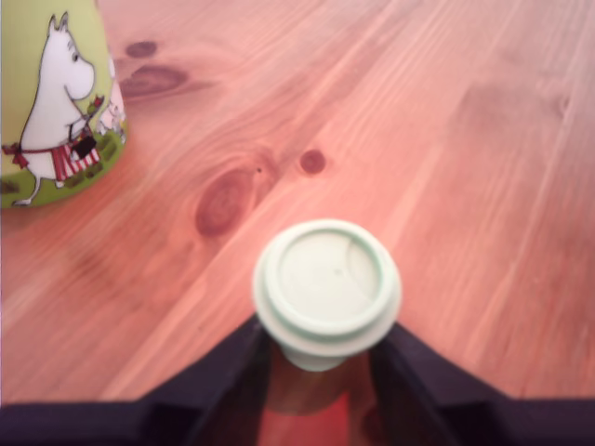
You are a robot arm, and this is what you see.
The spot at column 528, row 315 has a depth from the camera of 14.2 cm.
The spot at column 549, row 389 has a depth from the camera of 12.9 cm.
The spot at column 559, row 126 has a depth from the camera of 19.5 cm.
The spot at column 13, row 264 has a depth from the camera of 14.1 cm.
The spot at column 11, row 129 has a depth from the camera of 12.3 cm.
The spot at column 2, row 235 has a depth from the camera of 14.6 cm.
